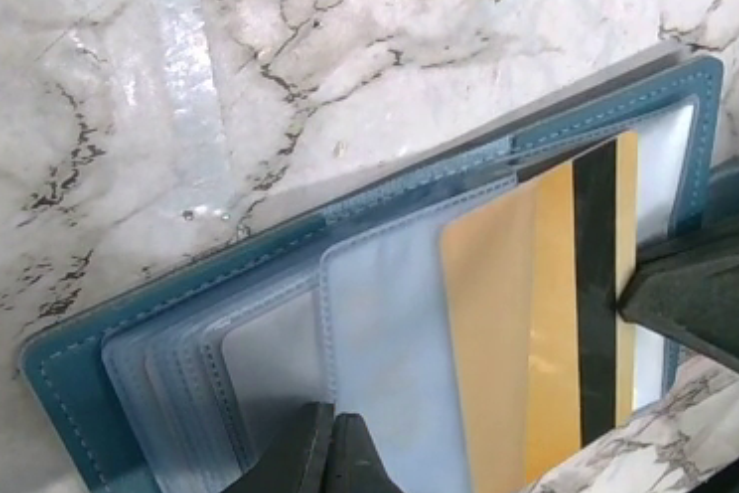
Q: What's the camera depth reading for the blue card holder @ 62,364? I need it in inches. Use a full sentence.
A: The blue card holder @ 62,364 lies at roughly 5.0 in from the camera.
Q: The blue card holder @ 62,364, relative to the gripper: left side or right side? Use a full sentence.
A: With respect to the fingers, the blue card holder @ 62,364 is located on the left.
